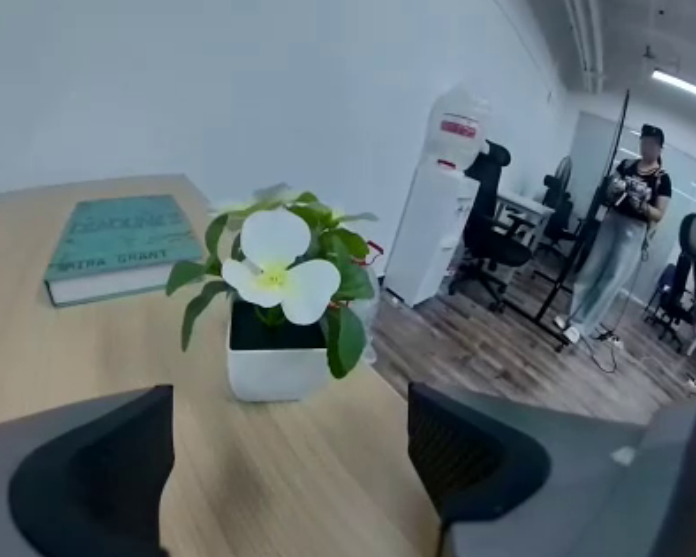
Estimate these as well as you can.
In the depth comparison of the surface at 447,340 and the surface at 121,319, the closer one is the surface at 121,319.
Measured from the camera, the surface at 136,292 is 219mm away.
In this photo, of the surface at 315,38 and the surface at 311,368, the one closer to the camera is the surface at 311,368.
Seen from the camera, the surface at 50,320 lies at a depth of 151mm.
The distance separating the surface at 373,467 and the surface at 315,38 is roughly 1122mm.
The distance from the camera to the surface at 373,467 is 155mm.
